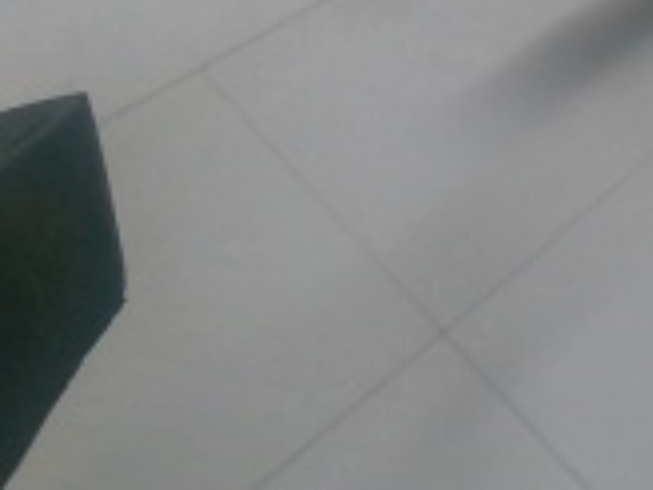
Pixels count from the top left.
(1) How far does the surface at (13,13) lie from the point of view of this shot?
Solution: 0.235 meters
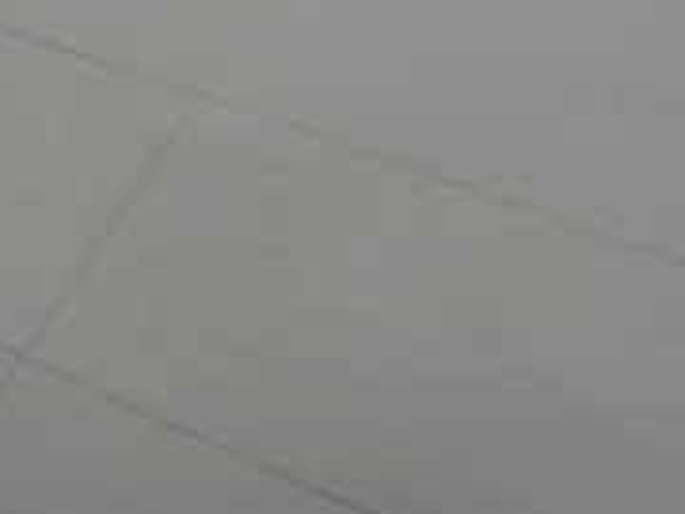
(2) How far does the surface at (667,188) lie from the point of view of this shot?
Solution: 0.234 meters
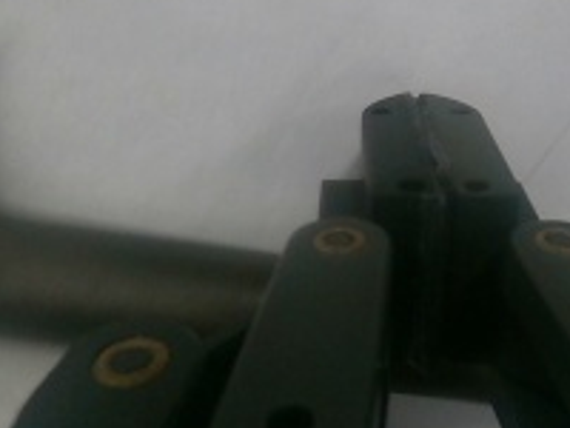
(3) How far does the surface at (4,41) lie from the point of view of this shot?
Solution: 0.105 meters
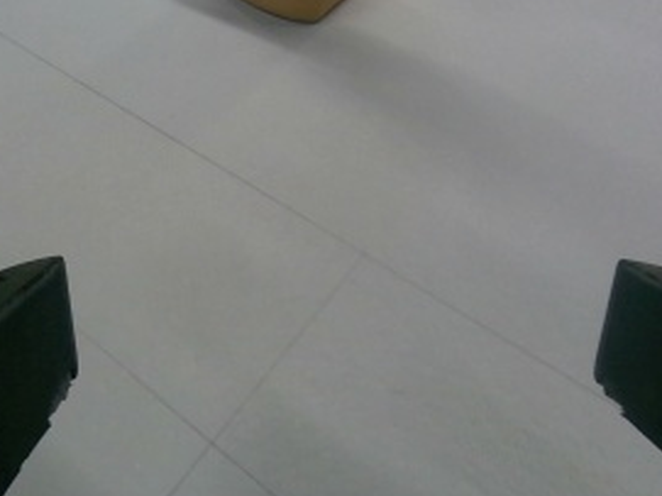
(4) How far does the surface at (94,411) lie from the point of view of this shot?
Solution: 0.183 meters
